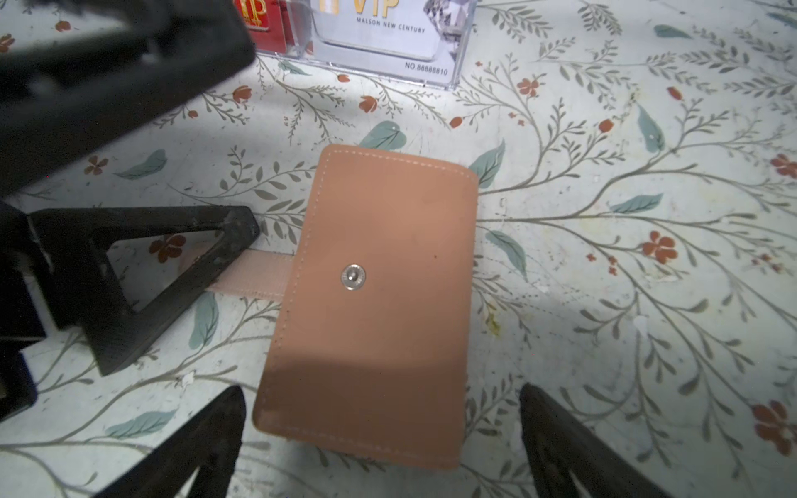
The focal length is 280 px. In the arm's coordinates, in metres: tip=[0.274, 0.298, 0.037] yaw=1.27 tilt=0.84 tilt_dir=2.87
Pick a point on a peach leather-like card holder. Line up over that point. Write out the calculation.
Peach leather-like card holder: at (361, 389)
Where the gripper would land: (380, 402)
Error right in the picture ≈ -0.007 m
Error up in the picture ≈ 0.004 m
Picture right, in the arm's axes = (cos(yaw), sin(yaw)) = (cos(1.27), sin(1.27)) = (0.296, 0.955)
Picture up, in the arm's axes = (-sin(yaw), cos(yaw)) = (-0.955, 0.296)
Move = error right · picture right + error up · picture up = -0.007 · (0.296, 0.955) + 0.004 · (-0.955, 0.296) = (-0.006, -0.006) m
Goal = tip + move = (0.274, 0.298) + (-0.006, -0.006) = (0.268, 0.292) m
Distance to move = √((-0.006)² + (-0.006)²) = 0.008 m
Lined up to begin with (within 0.02 m)? 0.008 < 0.02, so yes
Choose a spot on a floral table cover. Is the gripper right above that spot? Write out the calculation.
Floral table cover: at (618, 115)
Where the gripper would land: (380, 402)
Error right in the picture ≈ 0.137 m
Error up in the picture ≈ 0.135 m
Picture right, in the arm's axes = (cos(yaw), sin(yaw)) = (cos(1.27), sin(1.27)) = (0.296, 0.955)
Picture up, in the arm's axes = (-sin(yaw), cos(yaw)) = (-0.955, 0.296)
Move = error right · picture right + error up · picture up = 0.137 · (0.296, 0.955) + 0.135 · (-0.955, 0.296) = (-0.088, 0.171) m
Goal = tip + move = (0.274, 0.298) + (-0.088, 0.171) = (0.186, 0.469) m
Distance to move = √((-0.088)² + 0.171²) = 0.192 m
Lined up (within 0.02 m)? 0.192 ≥ 0.02, so no
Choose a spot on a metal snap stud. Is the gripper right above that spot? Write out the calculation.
Metal snap stud: at (353, 277)
Where the gripper would land: (380, 402)
Error right in the picture ≈ -0.010 m
Error up in the picture ≈ 0.040 m
Picture right, in the arm's axes = (cos(yaw), sin(yaw)) = (cos(1.27), sin(1.27)) = (0.296, 0.955)
Picture up, in the arm's axes = (-sin(yaw), cos(yaw)) = (-0.955, 0.296)
Move = error right · picture right + error up · picture up = -0.010 · (0.296, 0.955) + 0.040 · (-0.955, 0.296) = (-0.041, 0.002) m
Goal = tip + move = (0.274, 0.298) + (-0.041, 0.002) = (0.233, 0.300) m
Distance to move = √((-0.041)² + 0.002²) = 0.041 m
Lined up (within 0.02 m)? 0.041 ≥ 0.02, so no
